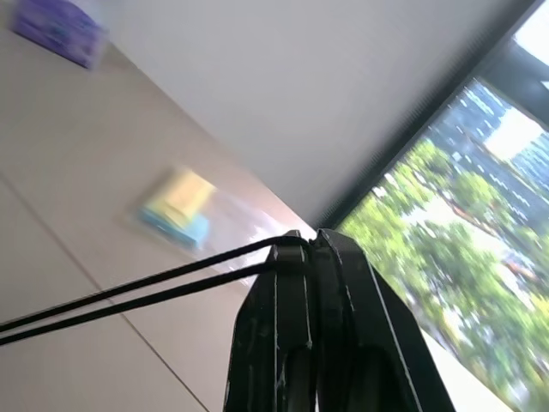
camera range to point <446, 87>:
1034 millimetres
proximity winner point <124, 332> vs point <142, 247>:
Point <124, 332>
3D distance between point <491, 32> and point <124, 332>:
1182 millimetres
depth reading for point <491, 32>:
958 millimetres
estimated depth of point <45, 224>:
321 millimetres
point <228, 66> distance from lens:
829 millimetres
